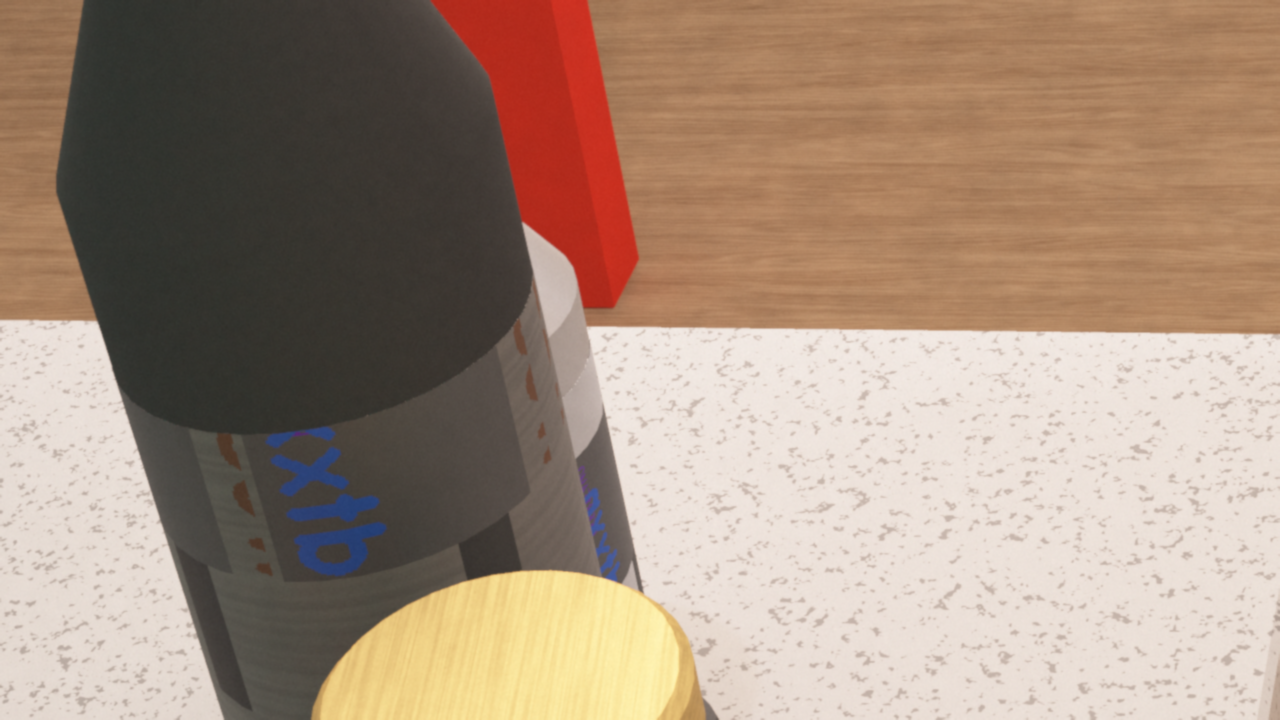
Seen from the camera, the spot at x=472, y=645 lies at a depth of 45.3 centimeters.
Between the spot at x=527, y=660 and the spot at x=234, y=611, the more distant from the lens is the spot at x=234, y=611.
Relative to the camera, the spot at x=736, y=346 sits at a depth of 77.3 centimeters.
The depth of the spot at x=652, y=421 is 75.0 centimeters.
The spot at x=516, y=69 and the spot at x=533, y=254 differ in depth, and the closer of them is the spot at x=533, y=254.
